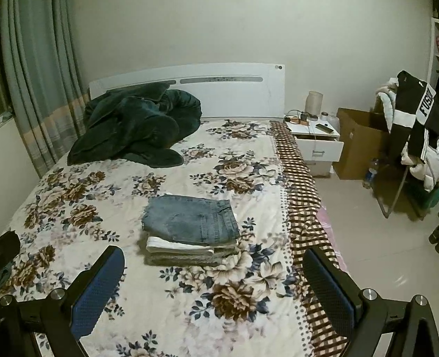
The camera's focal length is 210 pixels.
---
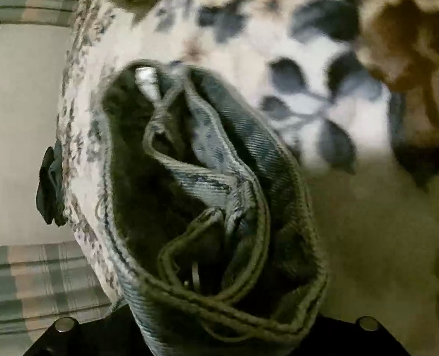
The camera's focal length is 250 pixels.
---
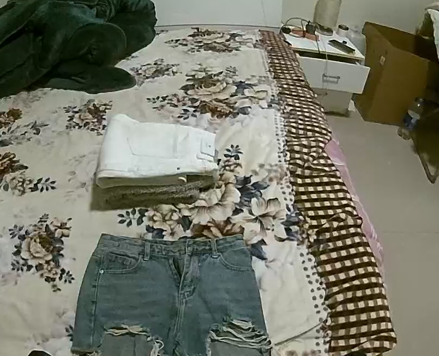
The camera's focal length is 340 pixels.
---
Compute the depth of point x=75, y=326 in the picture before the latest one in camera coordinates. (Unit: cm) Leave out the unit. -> 6
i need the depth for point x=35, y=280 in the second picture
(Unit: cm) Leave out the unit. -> 111
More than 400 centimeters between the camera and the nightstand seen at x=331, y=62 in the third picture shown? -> Nope.
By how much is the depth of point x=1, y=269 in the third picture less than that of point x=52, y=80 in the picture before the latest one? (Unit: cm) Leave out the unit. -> 49
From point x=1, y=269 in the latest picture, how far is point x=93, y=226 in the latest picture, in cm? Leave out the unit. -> 29
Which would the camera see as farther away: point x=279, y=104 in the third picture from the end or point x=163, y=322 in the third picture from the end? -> point x=279, y=104 in the third picture from the end
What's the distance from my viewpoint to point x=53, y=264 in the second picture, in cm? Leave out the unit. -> 121
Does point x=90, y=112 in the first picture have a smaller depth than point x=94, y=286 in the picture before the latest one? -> Nope.
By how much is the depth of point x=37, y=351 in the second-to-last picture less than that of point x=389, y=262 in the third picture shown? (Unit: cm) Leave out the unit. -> 137
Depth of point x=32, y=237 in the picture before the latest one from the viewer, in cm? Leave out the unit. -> 126
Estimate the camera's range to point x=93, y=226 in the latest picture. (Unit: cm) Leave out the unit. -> 85
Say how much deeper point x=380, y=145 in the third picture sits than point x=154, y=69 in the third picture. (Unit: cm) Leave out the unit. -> 54
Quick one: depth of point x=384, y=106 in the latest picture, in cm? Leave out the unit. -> 205
